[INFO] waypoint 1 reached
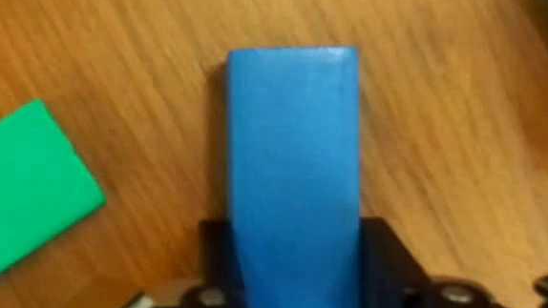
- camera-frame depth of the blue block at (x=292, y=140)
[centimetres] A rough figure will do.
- 16 cm
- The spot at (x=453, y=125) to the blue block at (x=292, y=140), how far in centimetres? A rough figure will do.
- 5 cm
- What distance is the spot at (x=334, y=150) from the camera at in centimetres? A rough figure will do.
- 16 cm
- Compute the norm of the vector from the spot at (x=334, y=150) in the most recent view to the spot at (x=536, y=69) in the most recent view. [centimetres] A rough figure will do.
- 7 cm
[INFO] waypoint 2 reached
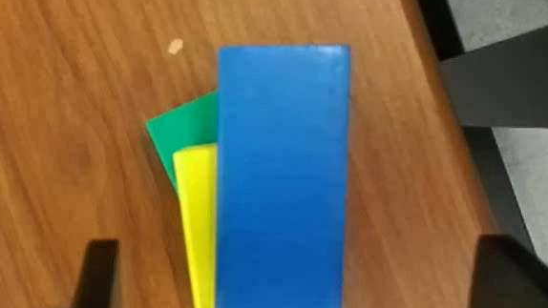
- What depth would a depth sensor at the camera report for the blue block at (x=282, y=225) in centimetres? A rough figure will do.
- 18 cm
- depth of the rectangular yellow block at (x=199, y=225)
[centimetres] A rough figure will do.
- 20 cm
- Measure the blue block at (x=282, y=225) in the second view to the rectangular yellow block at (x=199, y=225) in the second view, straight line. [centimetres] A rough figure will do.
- 3 cm
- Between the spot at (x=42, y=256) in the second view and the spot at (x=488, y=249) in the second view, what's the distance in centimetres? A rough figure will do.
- 16 cm
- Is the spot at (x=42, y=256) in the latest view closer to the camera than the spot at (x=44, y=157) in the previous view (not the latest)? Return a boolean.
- false
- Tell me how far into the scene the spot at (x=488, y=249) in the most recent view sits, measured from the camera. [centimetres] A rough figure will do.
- 16 cm
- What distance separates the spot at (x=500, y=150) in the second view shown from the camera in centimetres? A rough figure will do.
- 118 cm
